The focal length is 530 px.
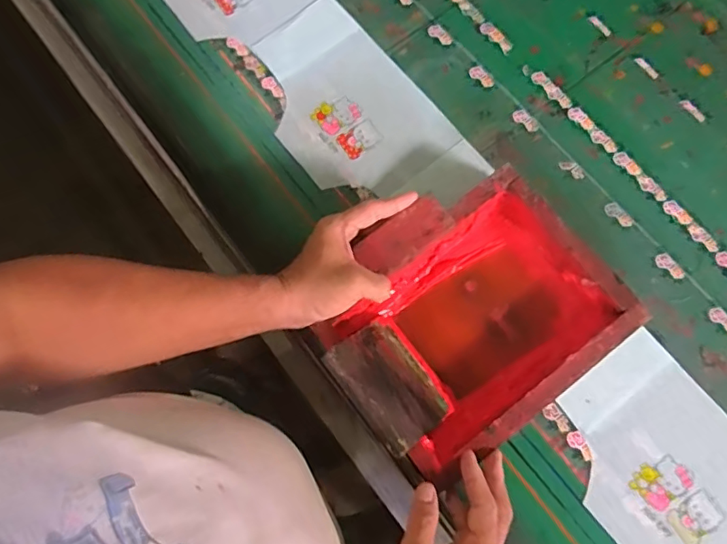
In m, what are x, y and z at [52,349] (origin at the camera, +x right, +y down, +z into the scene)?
(-0.237, 0.059, 0.405)

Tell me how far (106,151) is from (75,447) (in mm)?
2070

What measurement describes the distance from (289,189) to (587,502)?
0.467 meters

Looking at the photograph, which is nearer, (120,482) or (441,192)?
(120,482)

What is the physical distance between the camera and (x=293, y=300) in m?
0.490

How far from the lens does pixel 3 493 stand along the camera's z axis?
0.245m

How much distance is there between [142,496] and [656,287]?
0.529 m

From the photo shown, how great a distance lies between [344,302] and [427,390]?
124 mm

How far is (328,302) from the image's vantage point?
0.493 metres

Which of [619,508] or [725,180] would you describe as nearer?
[619,508]

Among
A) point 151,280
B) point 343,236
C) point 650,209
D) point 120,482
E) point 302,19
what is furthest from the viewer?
point 302,19

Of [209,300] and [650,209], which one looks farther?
[650,209]

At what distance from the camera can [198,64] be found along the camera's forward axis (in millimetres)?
673

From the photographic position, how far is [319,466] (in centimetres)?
130.8

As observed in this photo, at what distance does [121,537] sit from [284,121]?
0.487 m

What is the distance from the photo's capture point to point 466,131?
0.637 meters

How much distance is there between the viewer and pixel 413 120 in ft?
2.078

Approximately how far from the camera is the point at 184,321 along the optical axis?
1.517 feet

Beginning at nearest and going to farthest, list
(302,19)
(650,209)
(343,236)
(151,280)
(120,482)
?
(120,482) < (151,280) < (343,236) < (650,209) < (302,19)

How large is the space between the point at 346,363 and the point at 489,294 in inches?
7.07

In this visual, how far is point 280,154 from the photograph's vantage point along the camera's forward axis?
64.9 cm

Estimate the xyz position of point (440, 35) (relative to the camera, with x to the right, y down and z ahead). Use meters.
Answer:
(0.097, -0.297, 0.669)

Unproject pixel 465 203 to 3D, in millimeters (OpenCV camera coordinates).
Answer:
(106, -71, 553)
